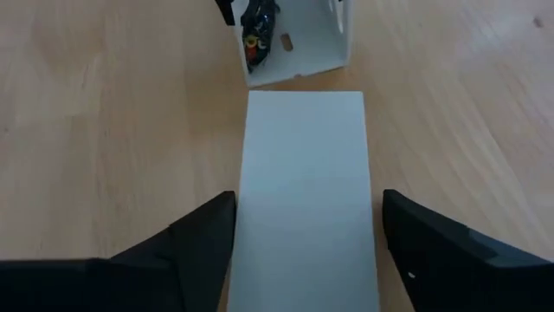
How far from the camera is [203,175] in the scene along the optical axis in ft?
0.364

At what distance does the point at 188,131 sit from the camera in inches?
4.72

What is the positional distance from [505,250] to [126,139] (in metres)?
0.133

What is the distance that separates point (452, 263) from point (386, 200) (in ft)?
0.111

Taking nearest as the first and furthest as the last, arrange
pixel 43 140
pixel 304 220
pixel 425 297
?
1. pixel 425 297
2. pixel 304 220
3. pixel 43 140

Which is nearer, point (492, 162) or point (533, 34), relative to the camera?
point (492, 162)

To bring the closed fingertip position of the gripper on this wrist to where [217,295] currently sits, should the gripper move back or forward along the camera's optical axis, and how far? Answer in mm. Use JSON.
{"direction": "back", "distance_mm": 23}

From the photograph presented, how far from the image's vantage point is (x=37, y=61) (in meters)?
0.142

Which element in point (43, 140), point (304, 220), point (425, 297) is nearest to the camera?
point (425, 297)

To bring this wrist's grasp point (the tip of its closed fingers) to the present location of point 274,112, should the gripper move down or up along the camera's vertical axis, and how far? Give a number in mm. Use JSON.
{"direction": "up", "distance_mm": 37}

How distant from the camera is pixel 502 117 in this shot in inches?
4.40

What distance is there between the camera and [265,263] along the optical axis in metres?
0.094

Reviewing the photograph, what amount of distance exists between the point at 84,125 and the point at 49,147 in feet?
0.055

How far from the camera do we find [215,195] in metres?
0.108

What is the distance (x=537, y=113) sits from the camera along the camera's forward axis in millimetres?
111

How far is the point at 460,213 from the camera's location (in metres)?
0.097

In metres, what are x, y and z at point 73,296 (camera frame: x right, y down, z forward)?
(-0.027, 0.018, 0.037)

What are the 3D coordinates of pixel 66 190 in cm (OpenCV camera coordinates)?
(-8.6, 1.3, 11.3)

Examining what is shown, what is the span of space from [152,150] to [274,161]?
0.052m

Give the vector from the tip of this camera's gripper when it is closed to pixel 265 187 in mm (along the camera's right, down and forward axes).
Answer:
(-15, -7, -6)

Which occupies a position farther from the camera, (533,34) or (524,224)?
(533,34)

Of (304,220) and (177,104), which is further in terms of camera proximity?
(177,104)

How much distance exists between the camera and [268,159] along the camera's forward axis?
0.108 m

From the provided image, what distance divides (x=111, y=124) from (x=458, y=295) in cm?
13.8

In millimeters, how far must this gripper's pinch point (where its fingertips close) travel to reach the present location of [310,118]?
34

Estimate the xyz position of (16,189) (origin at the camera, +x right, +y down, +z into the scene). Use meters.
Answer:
(-0.107, 0.013, 0.114)

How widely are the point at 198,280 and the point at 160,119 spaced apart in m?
0.078
